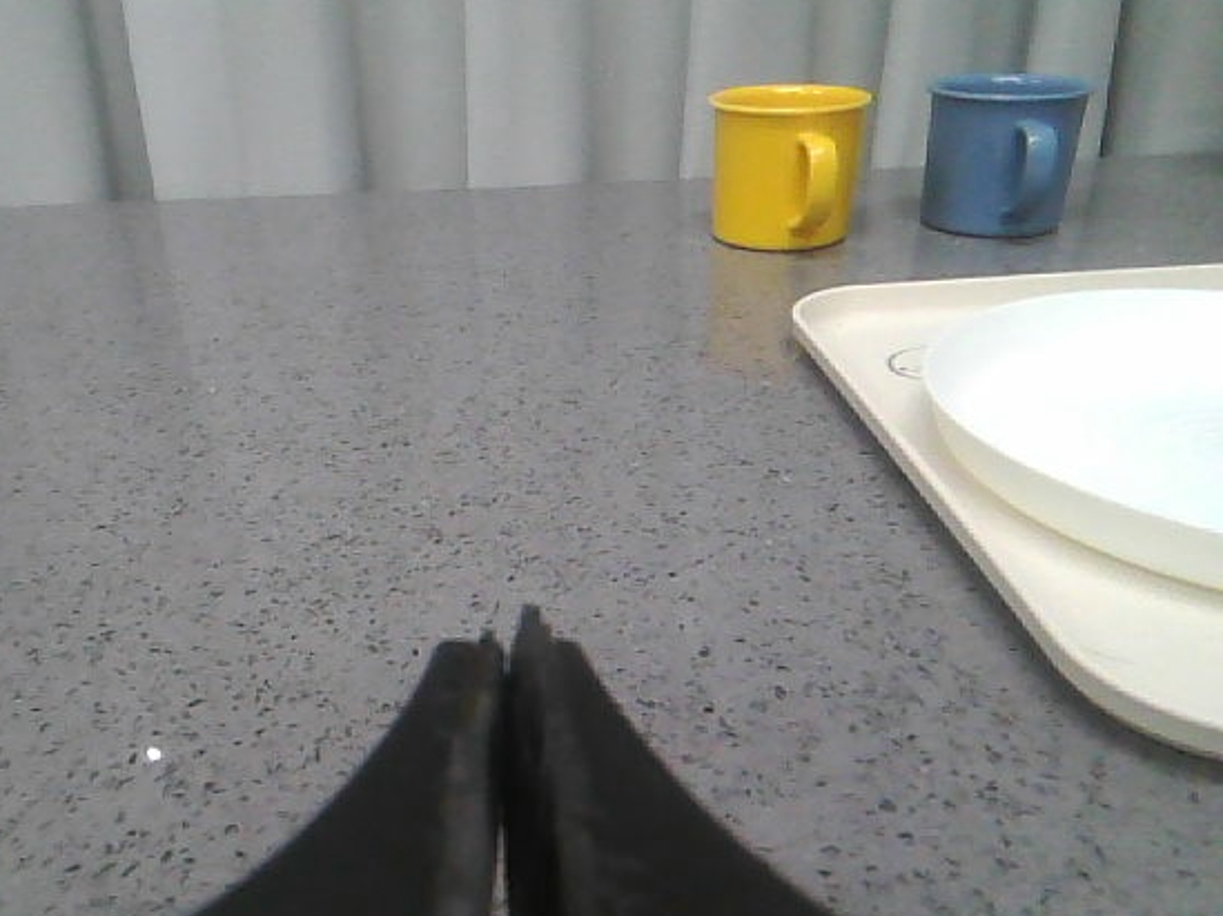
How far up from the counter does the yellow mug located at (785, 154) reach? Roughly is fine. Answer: About 7 centimetres.
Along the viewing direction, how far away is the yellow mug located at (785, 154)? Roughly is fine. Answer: About 52 centimetres.
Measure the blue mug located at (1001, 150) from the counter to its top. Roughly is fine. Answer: About 7 centimetres.
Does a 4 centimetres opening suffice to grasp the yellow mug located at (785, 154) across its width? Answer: No.
